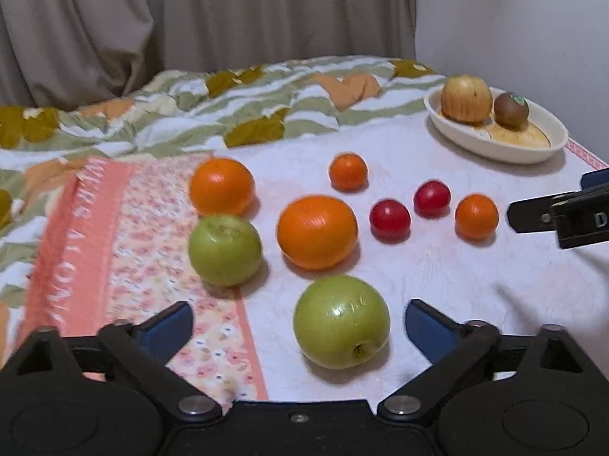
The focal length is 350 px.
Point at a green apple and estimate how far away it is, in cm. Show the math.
Position in the image: (341, 318)
Endpoints: (295, 336), (386, 306)
Apparent span = √((386 - 295)² + (336 - 306)²) = 96 px
Real span ≈ 5.2 cm
Depth = focal length × real span / apparent span = 350 × 5.2 / 96 = 19.0 cm
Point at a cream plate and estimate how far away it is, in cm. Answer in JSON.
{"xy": [474, 139], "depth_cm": 33.4}
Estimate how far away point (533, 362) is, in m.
0.070
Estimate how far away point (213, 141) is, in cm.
78.8
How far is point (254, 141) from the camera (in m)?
0.781
